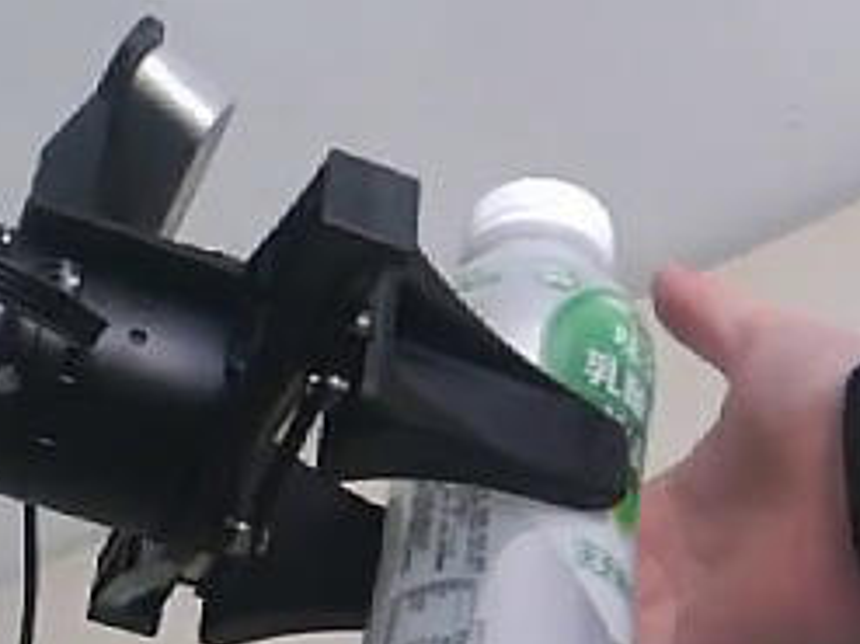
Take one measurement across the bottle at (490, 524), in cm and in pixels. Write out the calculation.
Real size ≈ 5.4 cm
Edge pixels: (387, 522), (630, 528)
Size in pixels = √((630 - 387)² + (528 - 522)²) = 243 px
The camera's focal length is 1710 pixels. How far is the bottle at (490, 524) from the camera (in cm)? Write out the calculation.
Distance = focal length · real size / size in pixels = 1710 · 5.4 / 243 = 38.0 cm
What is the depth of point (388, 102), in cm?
69.9
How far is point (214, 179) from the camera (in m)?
0.742
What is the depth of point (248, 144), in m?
0.728
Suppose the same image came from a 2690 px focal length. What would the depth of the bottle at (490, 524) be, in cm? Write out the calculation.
Distance = focal length · real size / size in pixels = 2690 · 5.4 / 243 = 59.8 cm
